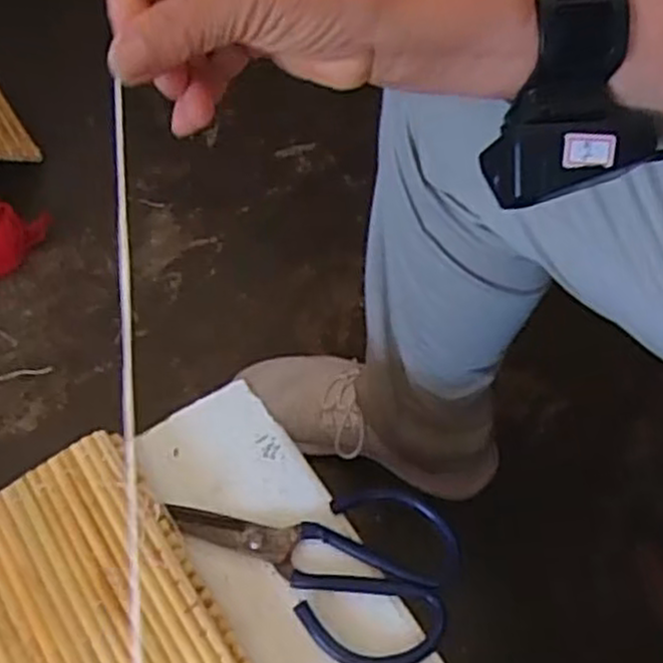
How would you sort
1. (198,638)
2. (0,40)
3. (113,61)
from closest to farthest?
(113,61)
(198,638)
(0,40)

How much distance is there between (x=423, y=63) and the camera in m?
0.306

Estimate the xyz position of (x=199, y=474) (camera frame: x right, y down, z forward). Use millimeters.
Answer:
(-88, 95, 508)

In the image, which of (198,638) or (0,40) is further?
(0,40)

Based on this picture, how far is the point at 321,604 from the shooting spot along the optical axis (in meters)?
0.464

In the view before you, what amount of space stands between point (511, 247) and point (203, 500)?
25.3 cm

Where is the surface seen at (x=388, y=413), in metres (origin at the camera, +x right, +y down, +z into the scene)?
(0.048, 0.069, 0.644)

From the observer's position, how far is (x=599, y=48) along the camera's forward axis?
0.313m

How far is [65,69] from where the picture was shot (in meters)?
1.352

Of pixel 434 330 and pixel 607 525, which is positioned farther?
pixel 607 525

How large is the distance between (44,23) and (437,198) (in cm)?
108.5

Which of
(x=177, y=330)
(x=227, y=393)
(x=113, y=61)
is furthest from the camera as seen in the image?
(x=177, y=330)

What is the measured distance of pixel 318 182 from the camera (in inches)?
36.99

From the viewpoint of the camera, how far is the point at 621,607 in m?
0.724

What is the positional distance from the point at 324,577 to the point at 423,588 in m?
0.060

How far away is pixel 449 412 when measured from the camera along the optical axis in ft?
2.123

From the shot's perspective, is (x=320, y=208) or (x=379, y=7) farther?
(x=320, y=208)

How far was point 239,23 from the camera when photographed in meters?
0.274

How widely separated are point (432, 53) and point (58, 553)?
0.357 meters

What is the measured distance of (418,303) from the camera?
0.527 metres

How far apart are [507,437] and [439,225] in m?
0.404

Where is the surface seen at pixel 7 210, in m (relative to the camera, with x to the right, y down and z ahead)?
(-0.379, -0.142, 0.891)

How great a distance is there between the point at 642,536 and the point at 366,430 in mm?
294
